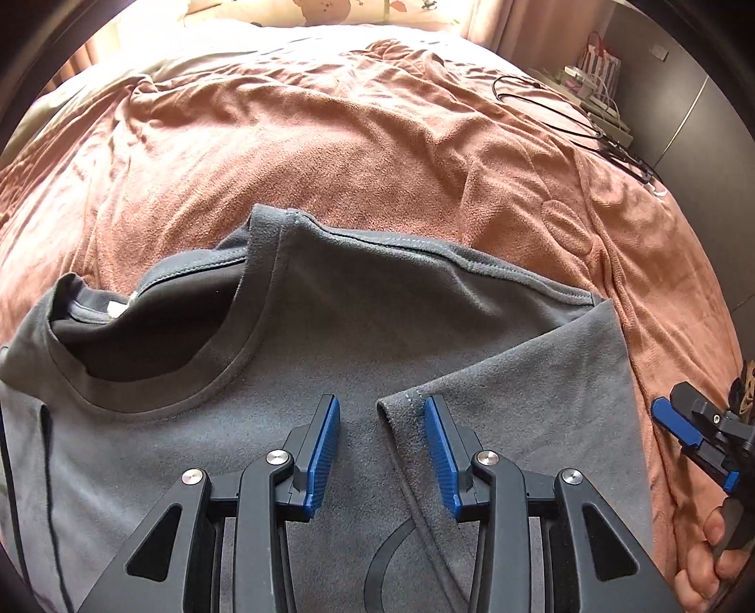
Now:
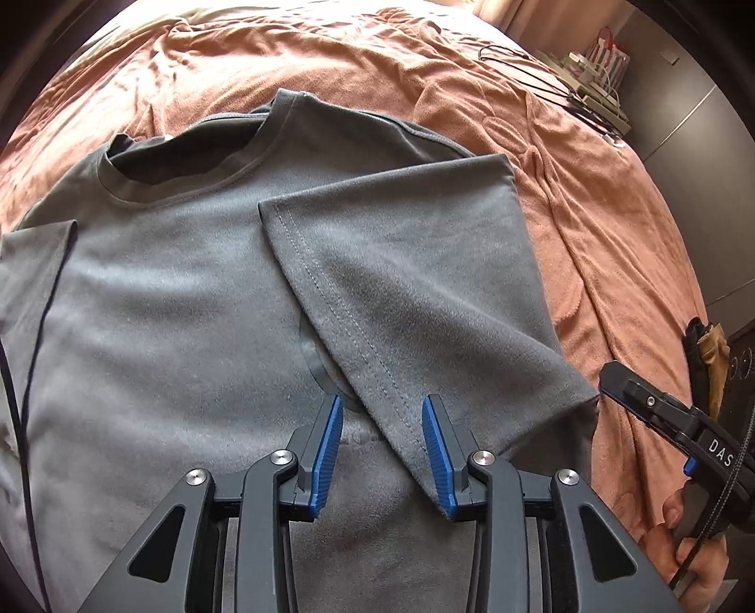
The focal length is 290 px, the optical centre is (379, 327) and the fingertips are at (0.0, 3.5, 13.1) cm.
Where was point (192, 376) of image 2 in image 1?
out of view
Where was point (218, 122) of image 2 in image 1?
[171, 286]
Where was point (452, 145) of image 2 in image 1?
[523, 278]
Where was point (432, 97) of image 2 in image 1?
[480, 188]
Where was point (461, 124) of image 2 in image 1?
[523, 229]
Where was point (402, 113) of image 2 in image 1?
[443, 221]
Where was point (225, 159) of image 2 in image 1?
[197, 352]
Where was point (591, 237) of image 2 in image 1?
[658, 349]
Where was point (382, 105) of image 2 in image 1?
[414, 210]
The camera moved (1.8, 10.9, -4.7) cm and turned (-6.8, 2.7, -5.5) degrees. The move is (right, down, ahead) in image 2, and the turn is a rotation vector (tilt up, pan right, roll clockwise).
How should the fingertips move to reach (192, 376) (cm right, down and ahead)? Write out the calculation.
Same point in image 1: out of view, so can't triangulate
Depth by eye ≈ 12.3 cm
Right of the camera ≈ -9.4 cm
Down from the camera ≈ 2.5 cm
From the fingertips = (right, down, depth) - fingertips = (-9.4, 2.5, 12.3) - (0.0, 3.5, 13.1) = (-9.4, -1.0, -0.8) cm
Is that point where the fingertips would close? no
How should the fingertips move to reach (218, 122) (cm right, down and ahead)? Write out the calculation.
Same point in image 1: (171, 286)
Lens distortion: too large to triangulate
Depth by eye ≈ 14.9 cm
Right of the camera ≈ -11.8 cm
Down from the camera ≈ -15.1 cm
From the fingertips = (right, down, depth) - fingertips = (-11.8, -15.1, 14.9) - (0.0, 3.5, 13.1) = (-11.8, -18.6, 1.8) cm
Is that point where the fingertips would close? no
